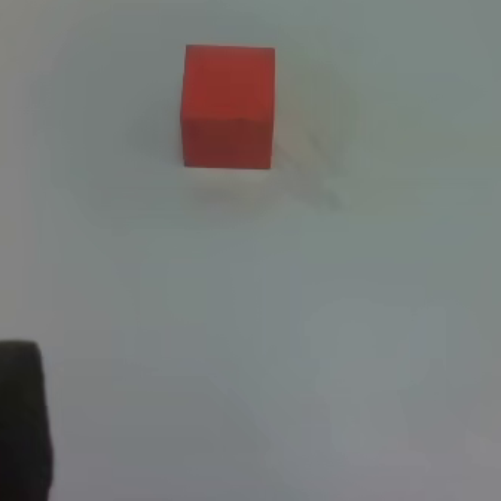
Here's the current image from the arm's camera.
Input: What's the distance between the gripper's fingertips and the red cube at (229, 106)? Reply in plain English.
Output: The straight-line distance between the gripper tips and the red cube at (229, 106) is 20 cm.
